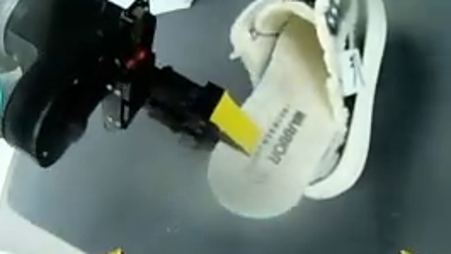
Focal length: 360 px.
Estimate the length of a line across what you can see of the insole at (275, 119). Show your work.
True size ≈ 6.7 cm
Edges: (245, 102), (328, 149)
Size in the image = √((328 - 245)² + (149 - 102)²) = 95 px
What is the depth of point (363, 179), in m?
0.290
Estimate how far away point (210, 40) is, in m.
0.459
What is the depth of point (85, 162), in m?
0.496
